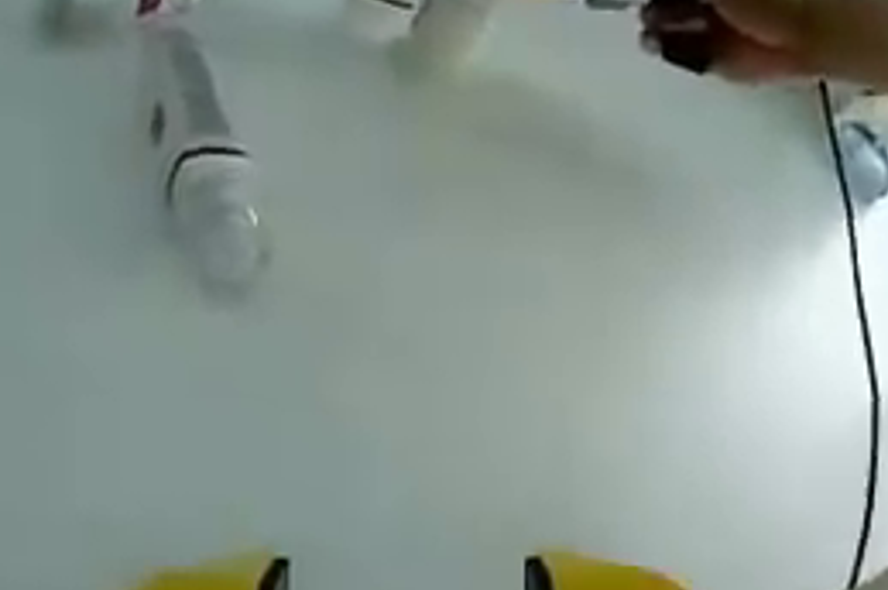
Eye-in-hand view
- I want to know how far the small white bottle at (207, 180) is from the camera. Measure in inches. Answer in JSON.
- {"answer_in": 10.0}
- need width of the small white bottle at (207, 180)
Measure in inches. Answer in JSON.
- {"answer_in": 1.3}
